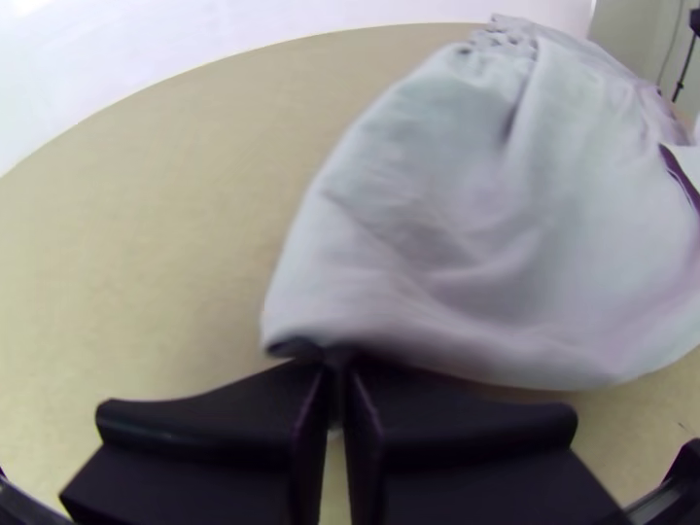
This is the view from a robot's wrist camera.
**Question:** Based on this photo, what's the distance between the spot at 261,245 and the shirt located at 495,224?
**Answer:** Looks like 110 mm.

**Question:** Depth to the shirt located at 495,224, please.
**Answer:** That's 147 mm.

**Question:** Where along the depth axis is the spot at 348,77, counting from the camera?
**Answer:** I'd estimate 264 mm.

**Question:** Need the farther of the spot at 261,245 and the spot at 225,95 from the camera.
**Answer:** The spot at 225,95 is the farther one.

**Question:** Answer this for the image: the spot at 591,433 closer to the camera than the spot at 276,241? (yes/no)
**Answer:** Yes.

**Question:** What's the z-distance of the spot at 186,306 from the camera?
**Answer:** Estimated at 134 mm.

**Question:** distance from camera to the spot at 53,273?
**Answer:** Maybe 145 mm.

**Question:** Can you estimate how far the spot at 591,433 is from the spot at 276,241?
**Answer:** roughly 165 mm

